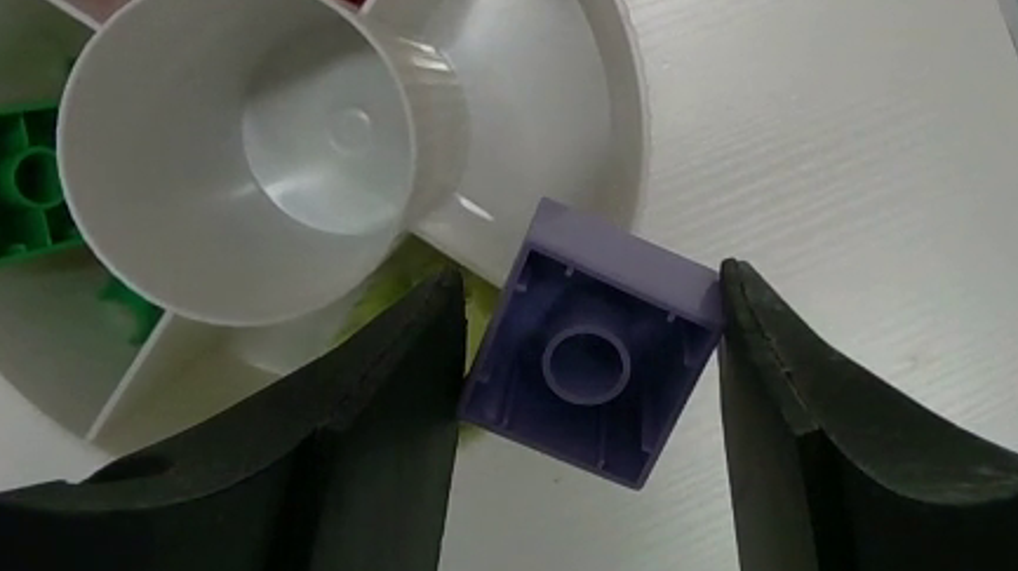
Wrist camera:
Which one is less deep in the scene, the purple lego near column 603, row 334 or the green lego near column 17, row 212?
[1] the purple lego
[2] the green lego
1
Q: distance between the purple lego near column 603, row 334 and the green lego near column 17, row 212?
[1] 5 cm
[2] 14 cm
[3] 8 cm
2
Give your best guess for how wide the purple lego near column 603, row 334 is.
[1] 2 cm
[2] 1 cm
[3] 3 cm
3
